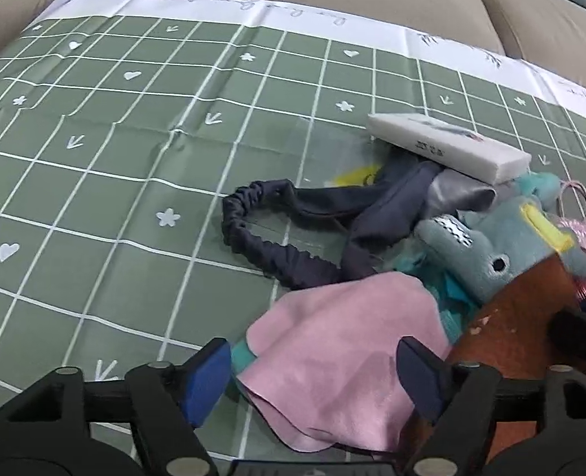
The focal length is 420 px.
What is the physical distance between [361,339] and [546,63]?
22.38 inches

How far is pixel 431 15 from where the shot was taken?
506mm

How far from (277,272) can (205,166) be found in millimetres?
95

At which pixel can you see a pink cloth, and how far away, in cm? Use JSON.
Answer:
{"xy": [338, 349], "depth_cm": 17.0}

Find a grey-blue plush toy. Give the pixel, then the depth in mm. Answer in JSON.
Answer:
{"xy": [480, 246], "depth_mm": 171}

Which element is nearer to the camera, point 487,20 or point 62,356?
point 62,356

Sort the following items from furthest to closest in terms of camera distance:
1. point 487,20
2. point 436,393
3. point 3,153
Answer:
1. point 487,20
2. point 3,153
3. point 436,393

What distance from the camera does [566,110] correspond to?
1.296ft

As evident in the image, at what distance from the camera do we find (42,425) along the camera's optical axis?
0.07 meters

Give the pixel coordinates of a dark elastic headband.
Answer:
[267,229]

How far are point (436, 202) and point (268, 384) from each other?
0.13 metres

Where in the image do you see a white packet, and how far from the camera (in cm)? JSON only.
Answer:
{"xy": [446, 145], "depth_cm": 23.5}

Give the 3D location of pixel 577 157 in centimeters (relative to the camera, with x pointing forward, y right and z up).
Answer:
(33.8, 27.6, 8.0)

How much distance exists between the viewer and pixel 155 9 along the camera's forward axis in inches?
16.35

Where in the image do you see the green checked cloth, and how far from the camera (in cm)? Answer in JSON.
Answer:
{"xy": [87, 186], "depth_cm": 24.7}

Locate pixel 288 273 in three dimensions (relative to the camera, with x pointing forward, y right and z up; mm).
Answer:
(213, -2, -18)

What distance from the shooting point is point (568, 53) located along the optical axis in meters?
0.53

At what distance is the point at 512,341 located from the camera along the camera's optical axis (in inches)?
5.84

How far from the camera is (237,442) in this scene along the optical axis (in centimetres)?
16.8

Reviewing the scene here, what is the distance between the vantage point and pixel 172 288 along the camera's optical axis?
0.694 ft

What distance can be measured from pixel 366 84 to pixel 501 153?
0.16m
